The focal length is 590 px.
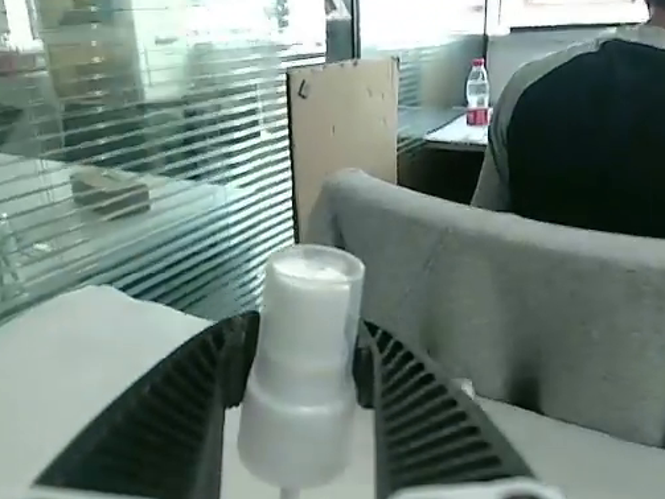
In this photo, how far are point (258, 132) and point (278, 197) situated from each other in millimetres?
150

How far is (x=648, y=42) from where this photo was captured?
65.5cm

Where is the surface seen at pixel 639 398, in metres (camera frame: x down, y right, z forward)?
(0.117, 0.241, 0.476)

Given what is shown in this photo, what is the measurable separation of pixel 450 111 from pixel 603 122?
1345 millimetres

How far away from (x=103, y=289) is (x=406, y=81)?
1.16 m

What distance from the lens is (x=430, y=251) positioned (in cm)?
52.9

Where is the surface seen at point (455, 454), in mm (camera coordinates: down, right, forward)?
(30, 18, 89)

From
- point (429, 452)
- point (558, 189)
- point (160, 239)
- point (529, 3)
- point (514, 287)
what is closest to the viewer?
point (429, 452)

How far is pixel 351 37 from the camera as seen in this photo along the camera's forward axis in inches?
55.04

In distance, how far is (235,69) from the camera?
1.10 metres

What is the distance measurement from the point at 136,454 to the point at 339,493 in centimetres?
40.5

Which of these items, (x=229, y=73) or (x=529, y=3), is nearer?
(x=229, y=73)

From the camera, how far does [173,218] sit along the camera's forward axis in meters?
1.02

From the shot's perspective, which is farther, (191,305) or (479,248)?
(191,305)

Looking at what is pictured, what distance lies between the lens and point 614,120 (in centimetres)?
64.4

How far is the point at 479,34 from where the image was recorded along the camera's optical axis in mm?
2069

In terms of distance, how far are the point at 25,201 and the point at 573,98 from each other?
27.71 inches

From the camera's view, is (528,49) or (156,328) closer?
(156,328)

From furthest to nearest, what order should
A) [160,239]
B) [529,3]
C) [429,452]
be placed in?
[529,3], [160,239], [429,452]

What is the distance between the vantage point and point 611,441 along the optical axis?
498 mm

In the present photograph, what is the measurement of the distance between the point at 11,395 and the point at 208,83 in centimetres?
64.5

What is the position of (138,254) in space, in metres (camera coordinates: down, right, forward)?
(0.007, -0.316, 0.970)

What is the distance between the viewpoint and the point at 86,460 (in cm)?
8.4
